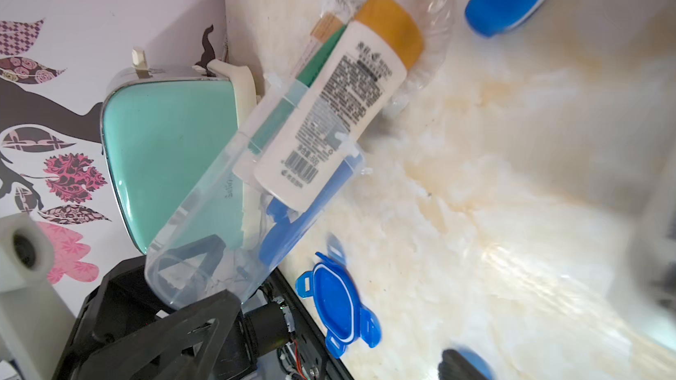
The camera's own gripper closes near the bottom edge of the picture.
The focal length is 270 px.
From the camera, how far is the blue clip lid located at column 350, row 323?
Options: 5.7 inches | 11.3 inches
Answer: 11.3 inches
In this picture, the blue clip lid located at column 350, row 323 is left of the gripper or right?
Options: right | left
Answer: right
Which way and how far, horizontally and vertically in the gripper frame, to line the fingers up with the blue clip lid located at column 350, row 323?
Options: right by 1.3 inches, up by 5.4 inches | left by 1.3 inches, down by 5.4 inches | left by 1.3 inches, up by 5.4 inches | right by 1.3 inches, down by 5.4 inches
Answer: right by 1.3 inches, down by 5.4 inches
